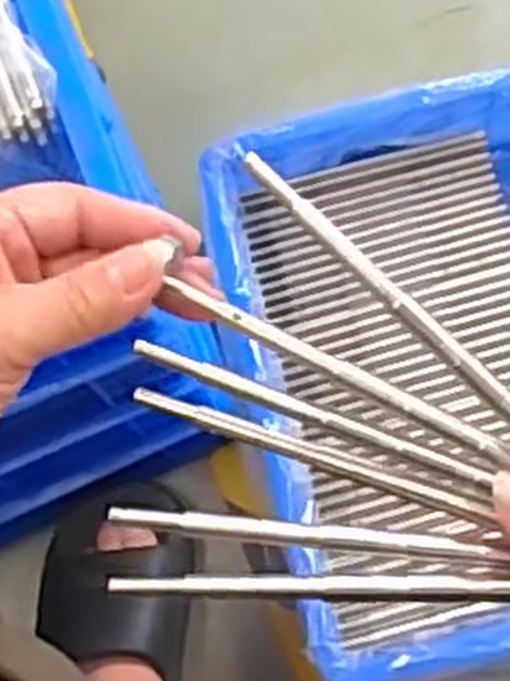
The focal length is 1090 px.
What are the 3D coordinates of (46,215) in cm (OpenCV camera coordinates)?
(-6.9, -4.2, 36.3)

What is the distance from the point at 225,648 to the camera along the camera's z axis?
844 millimetres

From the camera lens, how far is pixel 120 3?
100.3 cm

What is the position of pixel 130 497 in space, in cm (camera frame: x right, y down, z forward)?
(-9.2, 11.5, 83.9)

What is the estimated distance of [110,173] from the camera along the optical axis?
512 mm

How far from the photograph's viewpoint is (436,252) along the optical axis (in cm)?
87.7

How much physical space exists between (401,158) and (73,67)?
420mm

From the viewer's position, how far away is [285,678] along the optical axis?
82.7 centimetres

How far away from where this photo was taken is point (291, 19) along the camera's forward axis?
0.965 metres

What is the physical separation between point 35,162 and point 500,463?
293mm

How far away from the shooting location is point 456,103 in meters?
0.836

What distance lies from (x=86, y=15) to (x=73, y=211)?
69.2cm

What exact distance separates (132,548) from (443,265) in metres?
0.324

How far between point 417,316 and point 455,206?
0.544 metres

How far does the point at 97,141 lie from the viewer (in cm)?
51.6

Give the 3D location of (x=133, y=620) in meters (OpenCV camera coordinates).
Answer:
(-0.081, 0.187, 0.773)

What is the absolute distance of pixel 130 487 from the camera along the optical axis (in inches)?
32.94

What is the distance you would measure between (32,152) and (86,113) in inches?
1.59
